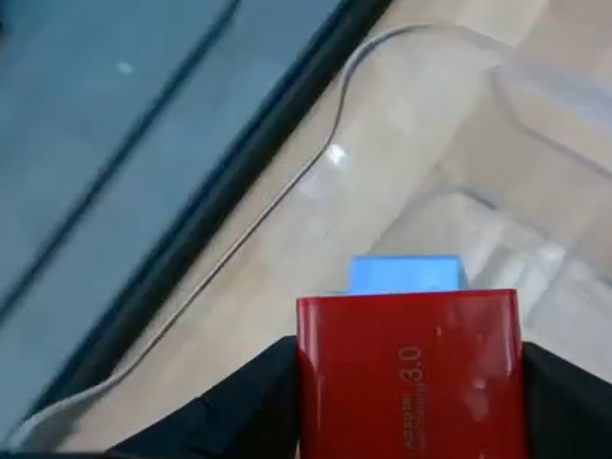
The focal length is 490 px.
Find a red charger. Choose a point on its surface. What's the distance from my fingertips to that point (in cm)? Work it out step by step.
Where the fingertips would meet: pixel (405, 361), depth ≈ 11.0 cm
Red charger: pixel (414, 435), depth ≈ 9.1 cm
Ahead = object depth − fingertip depth = 9.1 − 11.0 = -1.9 cm
Right of the fingertips ≈ 0.0 cm
Down from the fingertips ≈ 1.1 cm
Straight-line distance = √(ahead² + right² + down²) = √((-1.9)² + 0.0² + 1.1²) = 2.2 cm
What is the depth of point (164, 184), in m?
1.553
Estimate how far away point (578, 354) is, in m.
0.235
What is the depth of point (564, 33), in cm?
29.2
